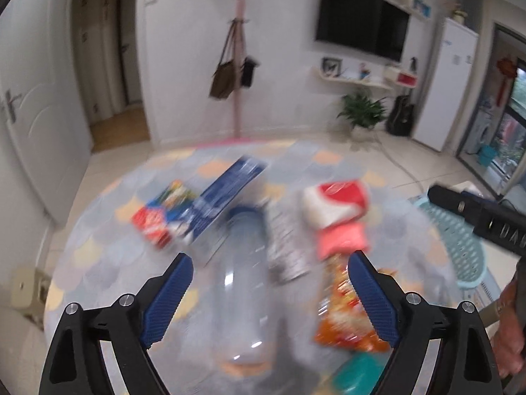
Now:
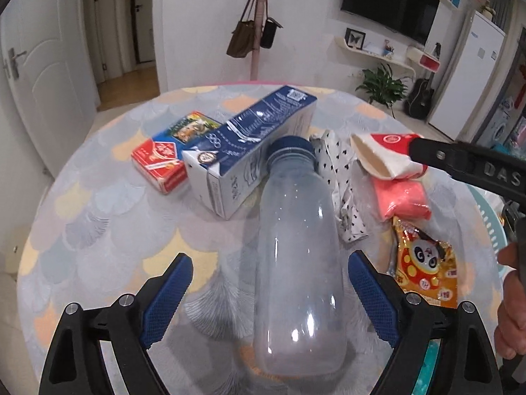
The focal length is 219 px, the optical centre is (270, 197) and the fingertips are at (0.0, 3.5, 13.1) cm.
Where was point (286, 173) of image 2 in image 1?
[238, 233]
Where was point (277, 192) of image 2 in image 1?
[233, 246]
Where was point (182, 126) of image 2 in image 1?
[167, 196]
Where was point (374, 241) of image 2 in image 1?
[315, 276]
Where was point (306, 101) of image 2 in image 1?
[256, 171]
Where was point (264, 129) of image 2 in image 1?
[224, 200]
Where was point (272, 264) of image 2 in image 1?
[229, 295]
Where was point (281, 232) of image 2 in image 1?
[235, 273]
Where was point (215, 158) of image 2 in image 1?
[190, 226]
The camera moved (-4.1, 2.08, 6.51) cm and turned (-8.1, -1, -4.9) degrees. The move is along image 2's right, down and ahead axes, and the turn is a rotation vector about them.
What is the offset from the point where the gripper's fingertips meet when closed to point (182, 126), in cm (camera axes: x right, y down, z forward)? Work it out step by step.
In image 1: (167, 196)
Lens distortion: too large to triangulate
Estimated depth ~ 20.1 cm
Right of the camera ~ -9.0 cm
Down from the camera ~ -7.1 cm
From the fingertips = (right, down, depth) - fingertips = (-9.0, -7.1, 20.1) - (0.0, 3.5, 13.1) = (-9.0, -10.6, 7.0) cm
Would closing now pinch that exact spot? no
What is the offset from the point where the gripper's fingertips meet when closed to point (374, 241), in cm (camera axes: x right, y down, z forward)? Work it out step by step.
In image 1: (315, 276)
Lens distortion: too large to triangulate
Estimated depth ~ 16.6 cm
Right of the camera ~ 8.7 cm
Down from the camera ~ 3.8 cm
From the fingertips = (right, down, depth) - fingertips = (8.7, 3.8, 16.6) - (0.0, 3.5, 13.1) = (8.7, 0.3, 3.5) cm
Would closing now pinch that exact spot? no
